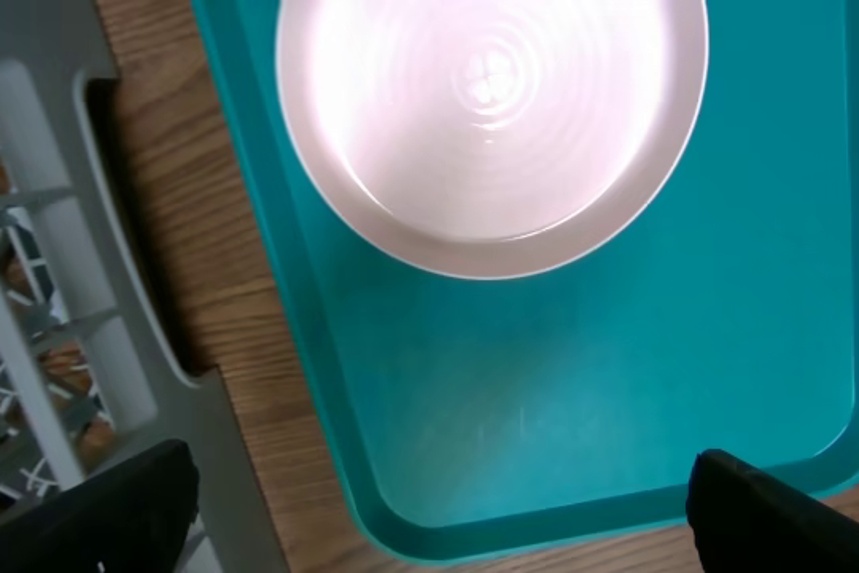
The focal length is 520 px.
### Estimate the camera's range to the teal tray near column 527, row 398. [inches] Round it. Return JSON.
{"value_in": 11}

### Exercise: find the lateral displacement from the fingertips to the teal tray near column 527, row 398. [inches] Round it. Return JSON. Positive means right.
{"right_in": 2}

